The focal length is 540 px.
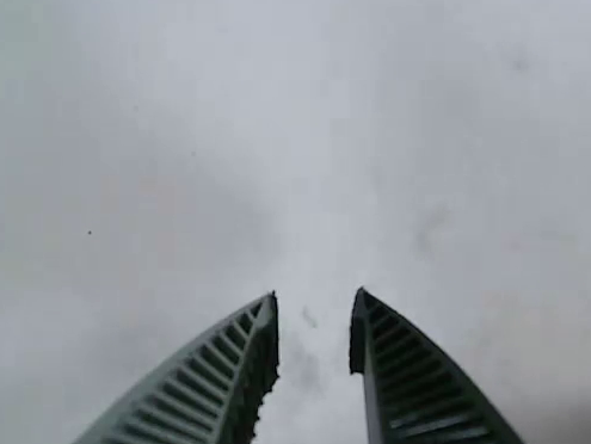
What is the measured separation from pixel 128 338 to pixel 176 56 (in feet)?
0.290

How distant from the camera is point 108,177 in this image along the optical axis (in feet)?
0.550

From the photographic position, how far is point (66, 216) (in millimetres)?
167

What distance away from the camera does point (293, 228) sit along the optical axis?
171 millimetres

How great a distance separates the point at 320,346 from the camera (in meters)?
0.171

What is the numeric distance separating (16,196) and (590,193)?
0.182 metres

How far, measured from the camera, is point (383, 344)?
0.360 ft

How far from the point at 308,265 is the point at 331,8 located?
0.270 feet

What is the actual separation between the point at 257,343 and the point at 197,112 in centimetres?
8.6

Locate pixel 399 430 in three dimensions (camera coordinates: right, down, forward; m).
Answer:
(0.017, 0.034, 0.091)

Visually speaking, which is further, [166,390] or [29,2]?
[29,2]

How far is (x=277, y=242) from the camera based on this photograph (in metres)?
0.171

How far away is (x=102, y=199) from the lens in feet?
0.549

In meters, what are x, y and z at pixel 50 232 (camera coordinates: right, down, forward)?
(-0.075, 0.003, 0.167)

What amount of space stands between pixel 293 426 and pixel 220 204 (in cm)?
7.2

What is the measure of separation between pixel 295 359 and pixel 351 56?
9.8cm

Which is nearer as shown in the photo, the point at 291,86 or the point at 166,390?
the point at 166,390

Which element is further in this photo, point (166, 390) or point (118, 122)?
point (118, 122)

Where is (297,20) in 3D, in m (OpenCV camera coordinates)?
(0.001, -0.064, 0.172)

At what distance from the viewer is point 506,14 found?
176 millimetres

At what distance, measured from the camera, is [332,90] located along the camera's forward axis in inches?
6.78
